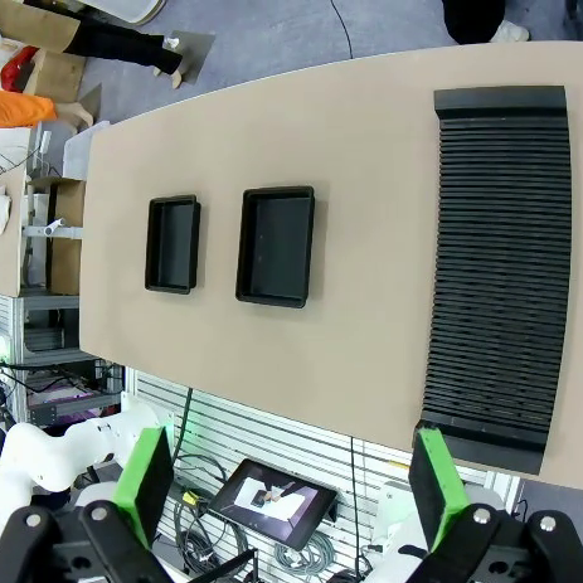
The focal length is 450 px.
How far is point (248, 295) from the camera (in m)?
0.752
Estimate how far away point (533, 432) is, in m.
0.499
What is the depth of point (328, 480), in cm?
87.0
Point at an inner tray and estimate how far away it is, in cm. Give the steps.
Position in the image: (277, 214)
Endpoints: (270, 305), (280, 187)
Size in pixels = sqrt((280 - 270)^2 + (305 - 187)^2) = 118 px
Physical size: about 19.2 cm
Distance = focal length * physical size / size in pixels = 450 * 19.2 / 118 = 73.2 cm
